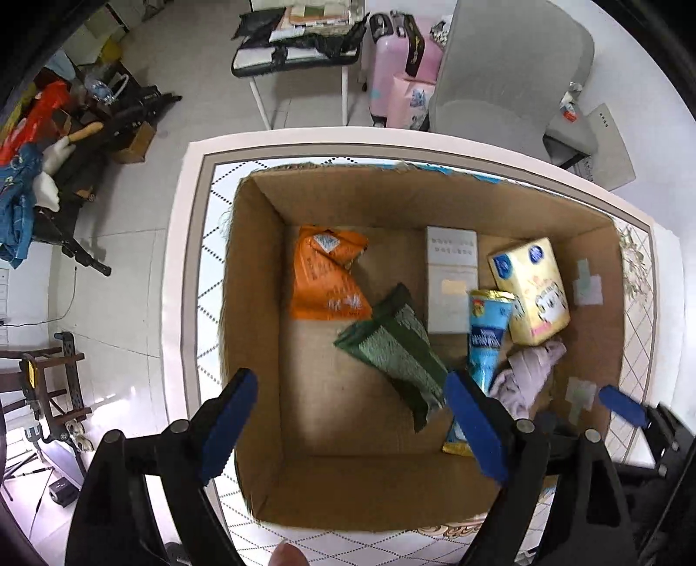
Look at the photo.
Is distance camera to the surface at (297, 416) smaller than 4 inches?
Nope.
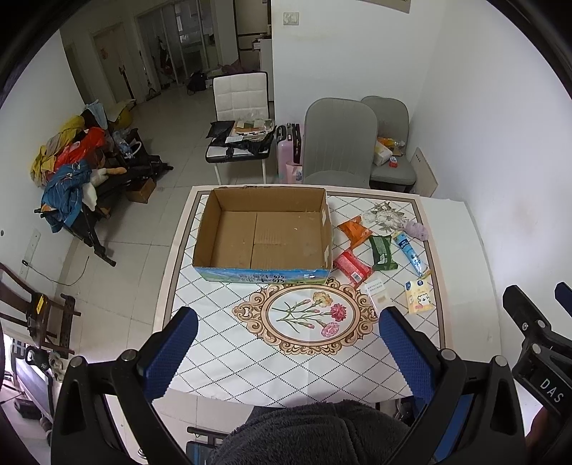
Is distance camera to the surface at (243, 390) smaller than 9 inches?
Nope.
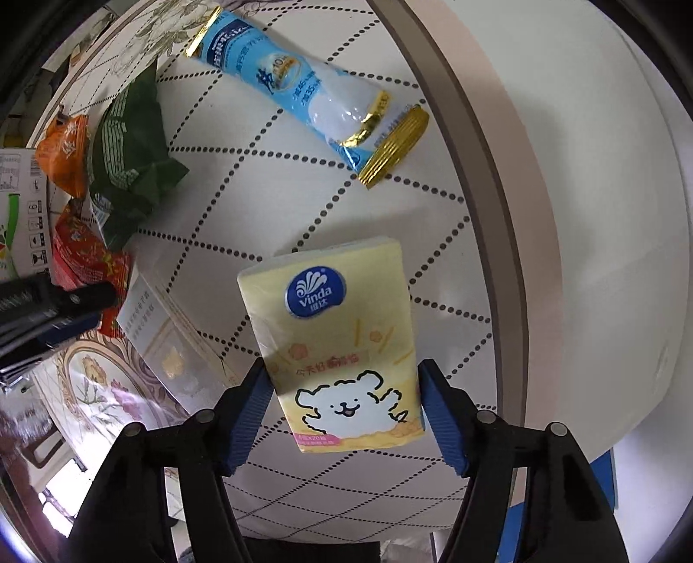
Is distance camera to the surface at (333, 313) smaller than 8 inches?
Yep.
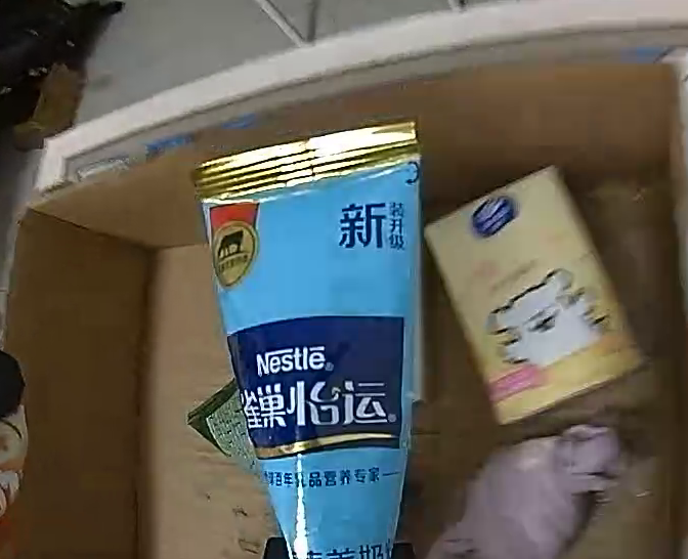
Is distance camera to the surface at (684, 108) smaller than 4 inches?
Nope.
